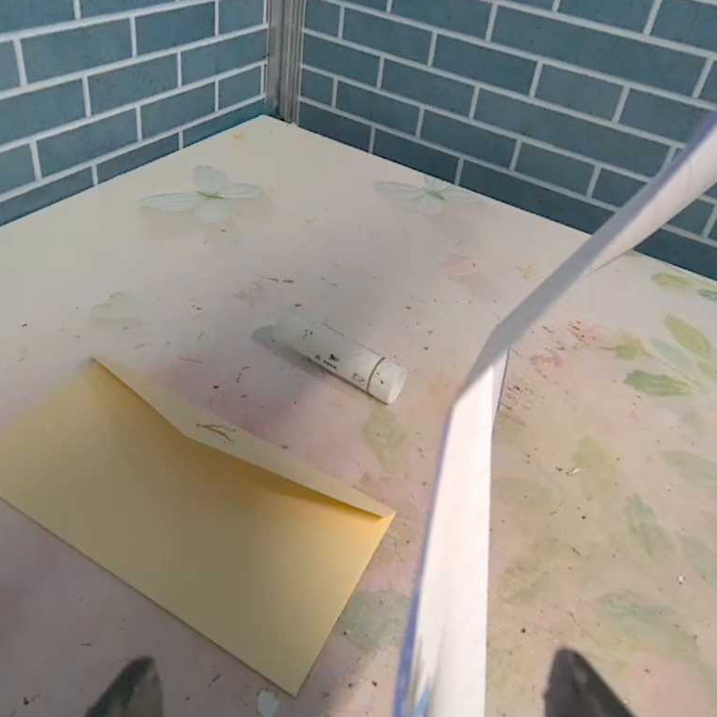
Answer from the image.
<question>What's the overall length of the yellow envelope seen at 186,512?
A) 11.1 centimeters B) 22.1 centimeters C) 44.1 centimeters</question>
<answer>B)</answer>
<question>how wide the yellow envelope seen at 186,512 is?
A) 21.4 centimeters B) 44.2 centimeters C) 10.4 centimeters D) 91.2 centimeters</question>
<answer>C)</answer>
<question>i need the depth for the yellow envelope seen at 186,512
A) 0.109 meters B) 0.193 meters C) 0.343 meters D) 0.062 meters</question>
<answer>C)</answer>
